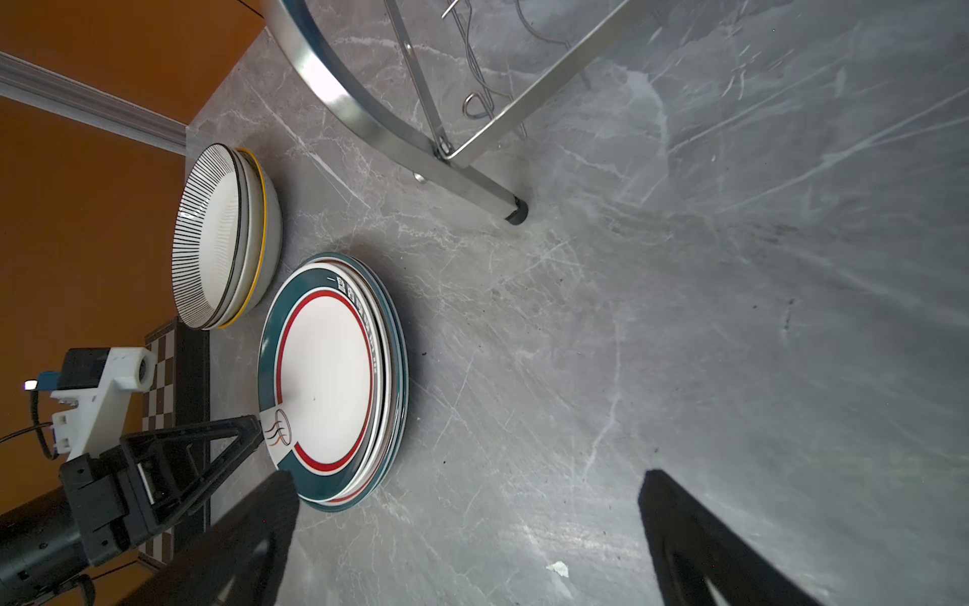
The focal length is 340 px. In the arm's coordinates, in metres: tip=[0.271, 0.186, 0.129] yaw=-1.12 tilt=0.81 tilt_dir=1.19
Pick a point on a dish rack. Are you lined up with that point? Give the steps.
Dish rack: at (439, 160)
Where the gripper would land if it went straight down: (597, 412)
Error right in the image: about -0.043 m
Error up in the image: about 0.115 m
Image right, in the arm's axes = (cos(yaw), sin(yaw)) = (cos(-1.12), sin(-1.12)) = (0.436, -0.900)
Image up, in the arm's axes = (-sin(yaw), cos(yaw)) = (0.900, 0.436)
Move = error right * image right + error up * image up = -0.043 * (0.436, -0.900) + 0.115 * (0.900, 0.436) = (0.085, 0.089) m
Goal = tip + move = (0.271, 0.186) + (0.085, 0.089) = (0.356, 0.275) m
Distance to move = sqrt(0.085^2 + 0.089^2) = 0.123 m
Lined up (within 0.02 m)? 0.123 >= 0.02, so no
